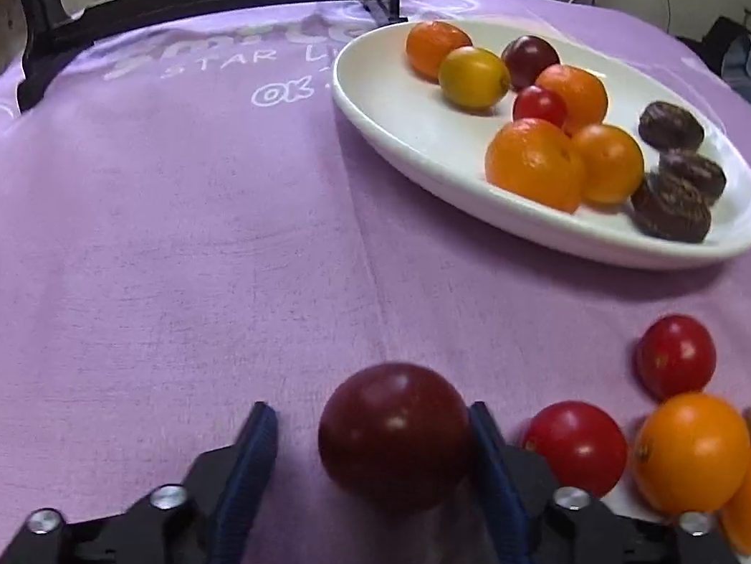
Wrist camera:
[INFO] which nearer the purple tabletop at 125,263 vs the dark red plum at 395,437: The dark red plum
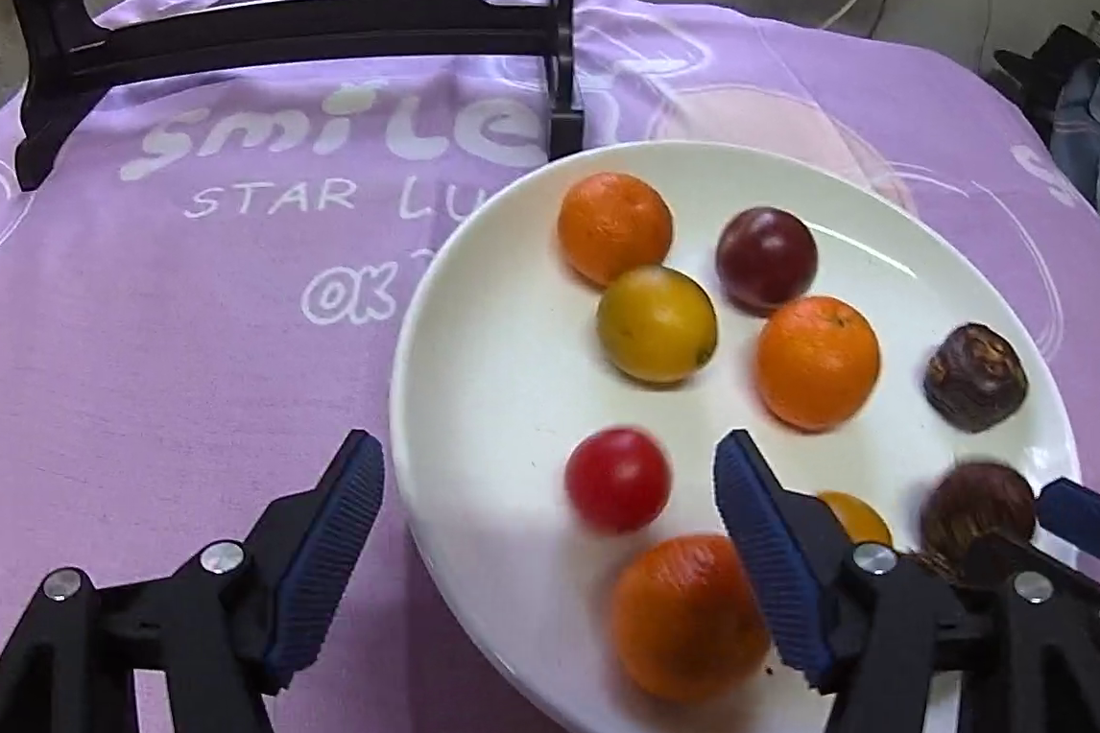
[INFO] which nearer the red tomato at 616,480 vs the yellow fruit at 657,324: The red tomato
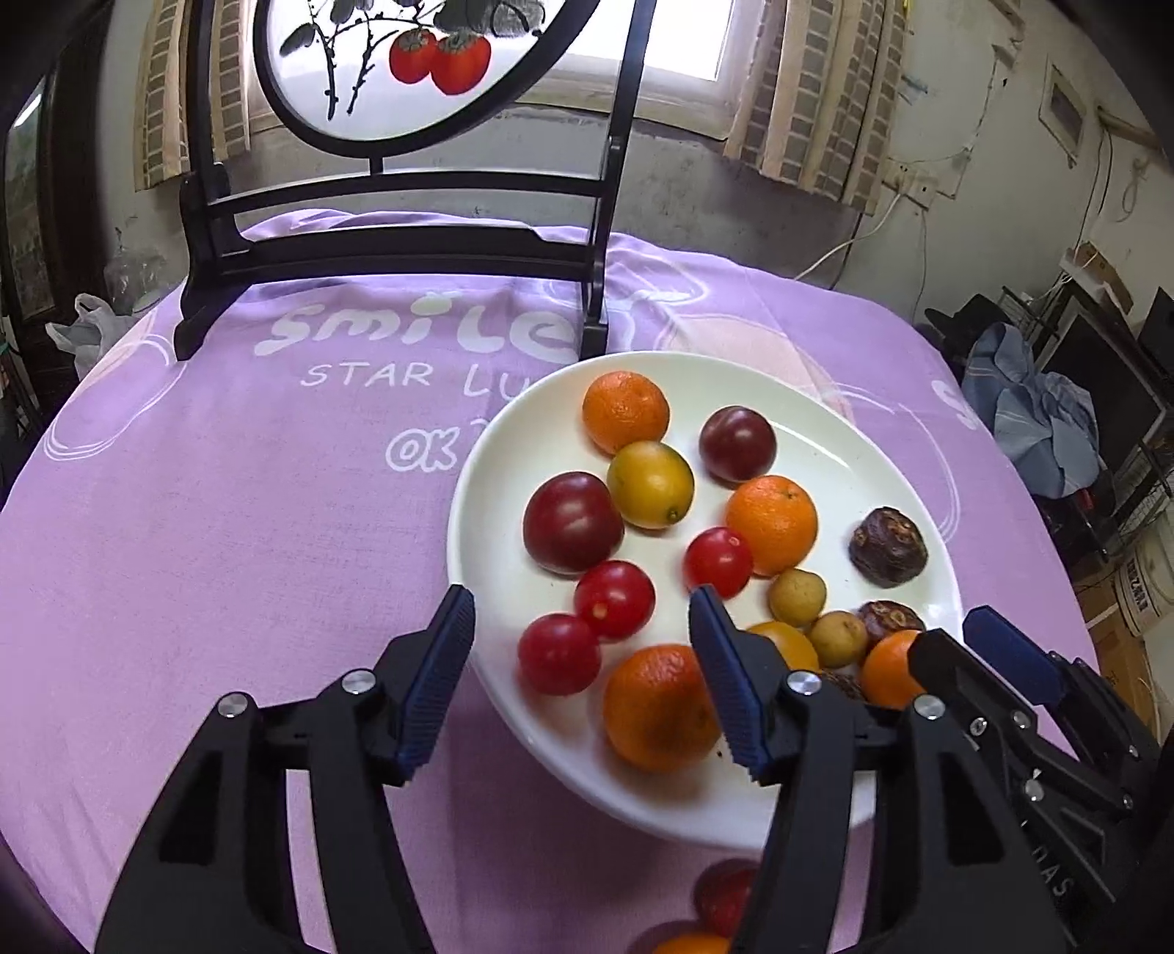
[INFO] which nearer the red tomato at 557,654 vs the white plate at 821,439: The red tomato
